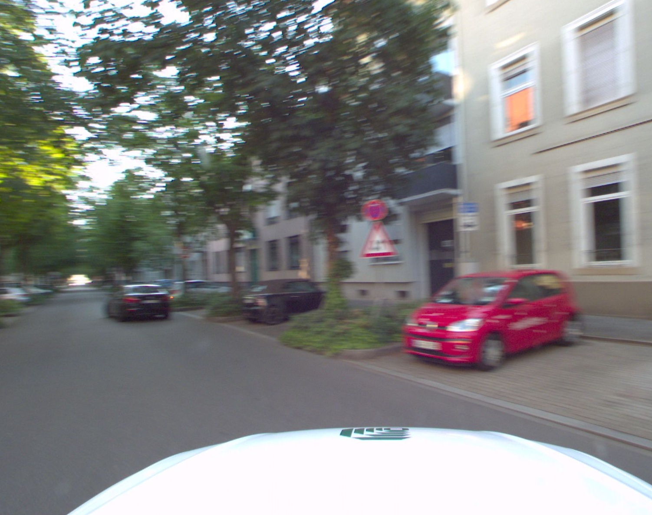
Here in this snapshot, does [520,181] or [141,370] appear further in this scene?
[520,181]

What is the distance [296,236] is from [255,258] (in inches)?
298

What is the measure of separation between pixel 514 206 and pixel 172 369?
40.2 ft

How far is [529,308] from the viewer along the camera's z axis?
21.9 feet

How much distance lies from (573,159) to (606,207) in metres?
9.37

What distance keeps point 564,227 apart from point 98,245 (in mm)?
55942

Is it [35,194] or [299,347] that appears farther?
[35,194]

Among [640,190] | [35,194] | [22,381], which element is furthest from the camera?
[35,194]

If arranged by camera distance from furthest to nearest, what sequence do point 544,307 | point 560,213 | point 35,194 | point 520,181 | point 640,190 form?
1. point 35,194
2. point 520,181
3. point 560,213
4. point 640,190
5. point 544,307

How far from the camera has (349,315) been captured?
9131 millimetres

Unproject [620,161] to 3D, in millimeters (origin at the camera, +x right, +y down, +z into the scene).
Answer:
(7077, -2267, 9433)

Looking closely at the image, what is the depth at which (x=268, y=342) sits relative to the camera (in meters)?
10.2

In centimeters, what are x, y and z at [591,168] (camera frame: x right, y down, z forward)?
(674, -223, 1006)

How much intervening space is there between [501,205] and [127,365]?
418 inches

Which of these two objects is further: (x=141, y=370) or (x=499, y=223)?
(x=499, y=223)

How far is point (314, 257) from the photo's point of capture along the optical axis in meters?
22.9

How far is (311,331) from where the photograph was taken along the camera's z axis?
9.05 metres

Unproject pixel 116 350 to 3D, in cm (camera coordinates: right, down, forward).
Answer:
(-471, 211, 1011)

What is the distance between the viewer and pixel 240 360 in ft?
26.1

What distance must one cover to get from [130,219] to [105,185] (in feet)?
14.0

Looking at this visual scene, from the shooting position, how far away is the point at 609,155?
380 inches

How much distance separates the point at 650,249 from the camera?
8863 millimetres

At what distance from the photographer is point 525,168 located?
11.7 m
